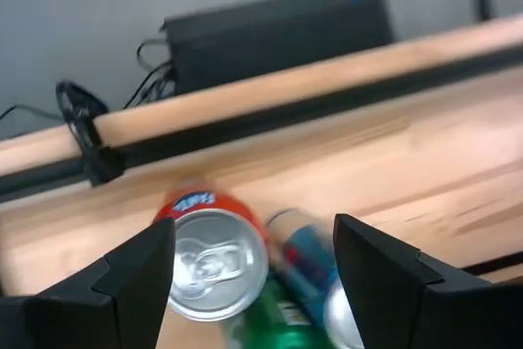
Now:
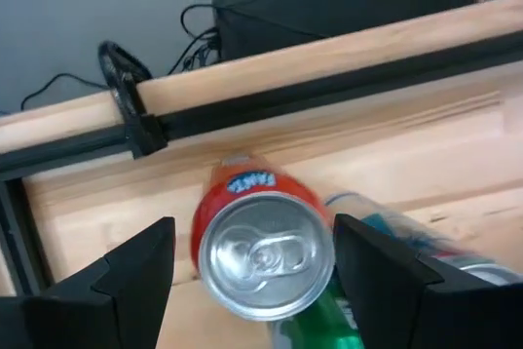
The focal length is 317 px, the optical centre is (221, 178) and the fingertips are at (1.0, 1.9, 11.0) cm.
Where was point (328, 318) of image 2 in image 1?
[270, 317]
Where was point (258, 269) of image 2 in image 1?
[202, 276]
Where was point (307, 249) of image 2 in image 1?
[243, 256]
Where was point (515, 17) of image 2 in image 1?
[410, 59]
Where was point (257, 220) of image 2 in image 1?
[200, 233]
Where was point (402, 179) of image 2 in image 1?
[336, 194]
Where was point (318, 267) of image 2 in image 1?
[255, 272]
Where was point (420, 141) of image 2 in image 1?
[348, 161]
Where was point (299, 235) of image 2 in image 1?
[236, 245]
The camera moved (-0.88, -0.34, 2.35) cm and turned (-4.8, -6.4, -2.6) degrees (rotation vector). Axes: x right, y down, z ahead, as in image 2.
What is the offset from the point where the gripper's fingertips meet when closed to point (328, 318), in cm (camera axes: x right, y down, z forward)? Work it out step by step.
Same point in image 1: (270, 317)
Lens distortion: small
With the camera's turn undone = (270, 317) rotated by (4.8, 6.4, 2.6) degrees = (299, 292)
Shift in x = 299 - 328 = -29 px
Pixels from centre = 299 - 221 = 78 px
Depth = (focal length × move right - pixels from centre × move ahead) / shift = (317 × (-0.88) - 78 × 2.35) / (-29) = (-278.96 - 183.3) / (-29) = -462.26 / (-29) = 15.9 cm
Right of the camera ≈ 5.5 cm
Down from the camera ≈ 7.1 cm
Offset = (right, down, depth) - fingertips = (5.5, 7.1, 15.9) - (1.0, 1.9, 11.0) = (4.5, 5.2, 4.9) cm
Between the fingers? no
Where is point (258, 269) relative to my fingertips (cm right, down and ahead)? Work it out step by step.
Same point in image 1: (202, 276)
Lens distortion: small
With the camera's turn undone = (202, 276) rotated by (4.8, 6.4, 2.6) degrees = (234, 247)
Shift in x = 234 - 258 = -24 px
Pixels from centre = 234 - 221 = 13 px
Depth = (focal length × move right - pixels from centre × move ahead) / shift = (317 × (-0.88) - 13 × 2.35) / (-24) = (-278.96 - 30.55) / (-24) = -309.51 / (-24) = 12.9 cm
Right of the camera = (x - centre x) × depth / focal length = (258 - 221) × 12.9 / 317 = 1.5 cm
Down from the camera = (y - centre y) × depth / focal length = (269 - 178) × 12.9 / 317 = 3.7 cm
Offset = (right, down, depth) - fingertips = (1.5, 3.7, 12.9) - (1.0, 1.9, 11.0) = (0.5, 1.8, 1.9) cm
Between the fingers? no
